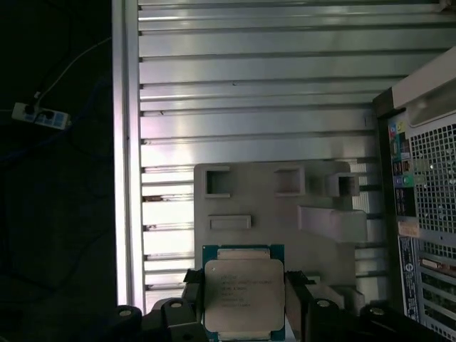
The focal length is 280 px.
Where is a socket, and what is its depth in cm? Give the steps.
Location: (54, 119)
Endpoints: (13, 109), (70, 122)
Span in the image = √((70 − 13)² + (122 − 109)²) = 58 px
Real span ≈ 24.6 cm
Distance = focal length × real span ÷ span in the image = 280 × 24.6 ÷ 58 = 118.8 cm
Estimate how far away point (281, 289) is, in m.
0.145
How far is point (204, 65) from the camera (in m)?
0.402
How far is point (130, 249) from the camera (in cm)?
38.3
